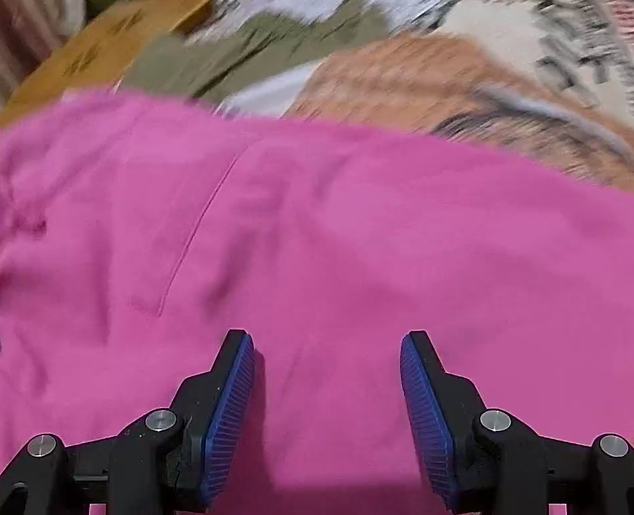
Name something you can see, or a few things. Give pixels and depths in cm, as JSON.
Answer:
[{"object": "pants", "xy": [337, 235], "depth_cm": 14.3}]

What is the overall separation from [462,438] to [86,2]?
76.23 inches

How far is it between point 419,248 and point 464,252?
17 mm

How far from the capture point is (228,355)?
0.10 m

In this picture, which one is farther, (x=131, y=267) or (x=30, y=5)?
(x=30, y=5)

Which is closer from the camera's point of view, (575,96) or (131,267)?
(131,267)

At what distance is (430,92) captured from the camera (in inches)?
9.42

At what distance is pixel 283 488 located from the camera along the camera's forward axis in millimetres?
101

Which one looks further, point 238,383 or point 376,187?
point 376,187

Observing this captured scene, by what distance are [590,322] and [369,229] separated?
0.09m

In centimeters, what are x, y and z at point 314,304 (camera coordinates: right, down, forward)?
(-0.1, 1.5, 13.1)

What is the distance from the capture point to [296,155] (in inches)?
6.45

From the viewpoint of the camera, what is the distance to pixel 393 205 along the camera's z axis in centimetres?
15.4

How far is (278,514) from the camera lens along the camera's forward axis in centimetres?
9.7

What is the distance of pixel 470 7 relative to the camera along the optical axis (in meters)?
0.29

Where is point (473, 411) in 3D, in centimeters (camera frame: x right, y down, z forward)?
(3.4, 3.3, 8.0)

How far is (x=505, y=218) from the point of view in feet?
0.50

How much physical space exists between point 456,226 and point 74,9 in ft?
5.88
